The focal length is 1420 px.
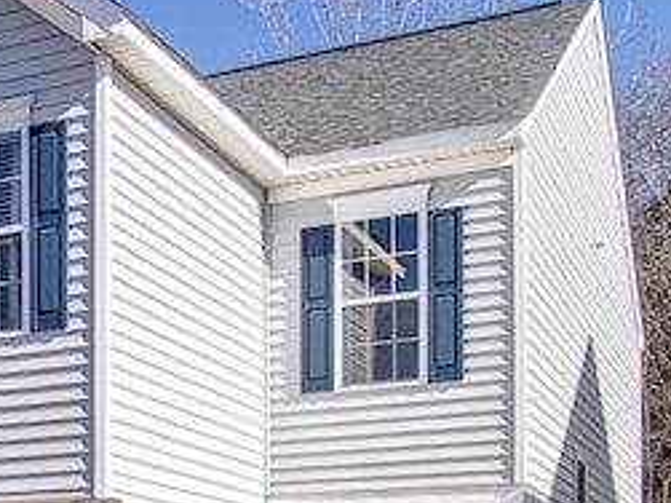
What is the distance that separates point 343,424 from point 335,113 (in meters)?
3.18

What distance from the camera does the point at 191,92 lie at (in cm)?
1137

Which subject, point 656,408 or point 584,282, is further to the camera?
point 656,408

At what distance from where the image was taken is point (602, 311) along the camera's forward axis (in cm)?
1761

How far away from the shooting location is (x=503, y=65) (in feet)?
47.9

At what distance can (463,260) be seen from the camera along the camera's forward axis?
1291 centimetres

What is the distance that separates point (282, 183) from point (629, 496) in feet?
27.8

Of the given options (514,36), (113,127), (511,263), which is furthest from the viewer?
(514,36)

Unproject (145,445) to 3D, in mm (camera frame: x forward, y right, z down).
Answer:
(10690, -1436, 1474)

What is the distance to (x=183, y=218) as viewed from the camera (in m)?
11.7

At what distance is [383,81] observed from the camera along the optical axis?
1504 centimetres

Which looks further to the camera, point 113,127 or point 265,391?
point 265,391

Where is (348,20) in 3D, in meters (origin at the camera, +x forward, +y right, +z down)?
(28.27, 0.22, -4.46)

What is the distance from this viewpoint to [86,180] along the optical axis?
10.5 m

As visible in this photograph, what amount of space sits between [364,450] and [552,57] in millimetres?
4484

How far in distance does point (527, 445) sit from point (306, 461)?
200 centimetres

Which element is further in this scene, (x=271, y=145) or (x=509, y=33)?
(x=509, y=33)

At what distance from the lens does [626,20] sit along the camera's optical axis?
28559mm

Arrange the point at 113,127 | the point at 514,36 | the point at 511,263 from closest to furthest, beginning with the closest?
the point at 113,127 < the point at 511,263 < the point at 514,36

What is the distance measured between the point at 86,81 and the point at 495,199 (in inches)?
160

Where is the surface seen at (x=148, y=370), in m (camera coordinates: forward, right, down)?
(10.88, -1.44, 0.92)

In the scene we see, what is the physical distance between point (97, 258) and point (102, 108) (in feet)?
3.70

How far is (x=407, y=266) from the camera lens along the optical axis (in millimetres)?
13154
